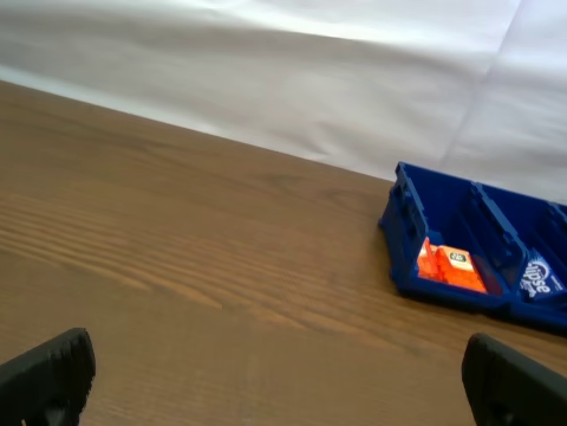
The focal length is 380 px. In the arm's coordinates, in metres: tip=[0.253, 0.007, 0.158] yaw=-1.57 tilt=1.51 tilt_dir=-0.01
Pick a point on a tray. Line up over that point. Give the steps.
Tray: pixel (515, 256)
Spot straight below the gripper: below the image
Error right in the image ≈ 0.239 m
Error up in the image ≈ 0.235 m
Image right, in the arm's axes = (cos(yaw), sin(yaw)) = (cos(-1.57), sin(-1.57)) = (0.001, -1.000)
Image up, in the arm's axes = (-sin(yaw), cos(yaw)) = (1.000, 0.001)
Move = error right × image right + error up × image up = 0.239 × (0.001, -1.000) + 0.235 × (1.000, 0.001) = (0.235, -0.239) m
New position = tip + move = (0.253, 0.007) + (0.235, -0.239) = (0.488, -0.232) m
Length of the move = √(0.235² + (-0.239)²) = 0.335 m
Lined up already (within 0.02 m)? 0.335 ≥ 0.02, so no
